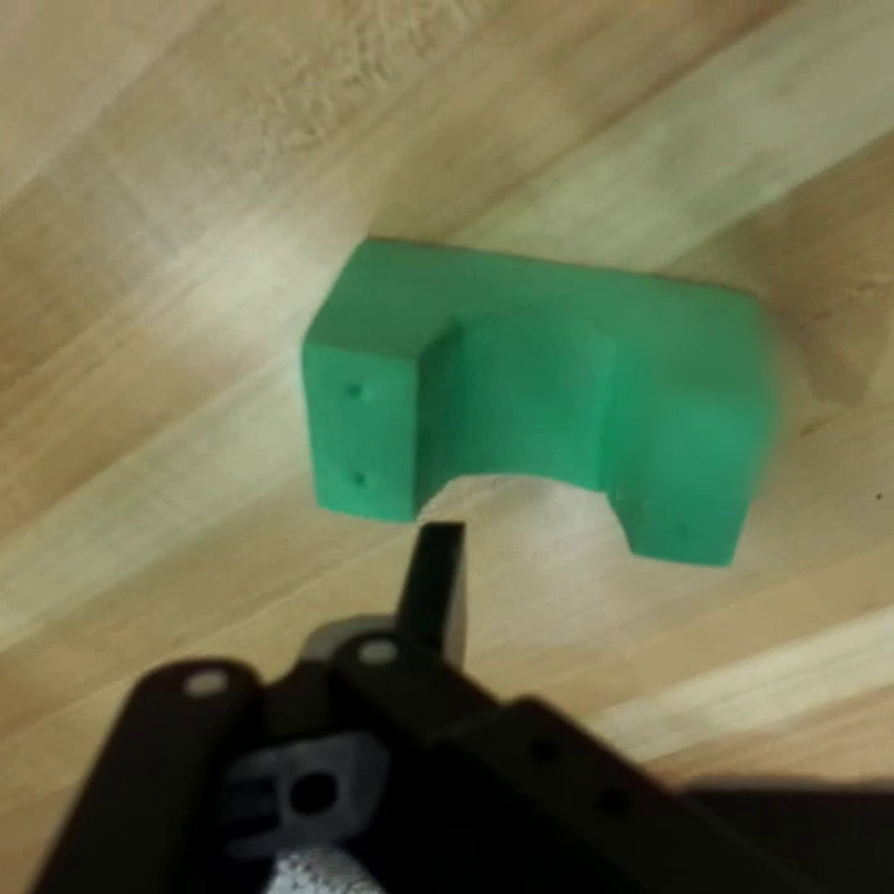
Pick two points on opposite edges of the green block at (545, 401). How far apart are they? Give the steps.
Physical span ≈ 7.6 cm
Edge pixels: (302, 367), (773, 434)
Apparent span = √((773 − 302)² + (434 − 367)²) = 476 px
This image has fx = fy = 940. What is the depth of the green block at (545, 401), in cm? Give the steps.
Depth = focal length × physical span / apparent span = 940 × 7.6 / 476 = 15.0 cm
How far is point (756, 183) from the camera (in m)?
0.16
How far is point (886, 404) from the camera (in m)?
0.19
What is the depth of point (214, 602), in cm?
24.5
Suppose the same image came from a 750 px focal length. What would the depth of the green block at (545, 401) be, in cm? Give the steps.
Depth = focal length × physical span / apparent span = 750 × 7.6 / 476 = 12.0 cm
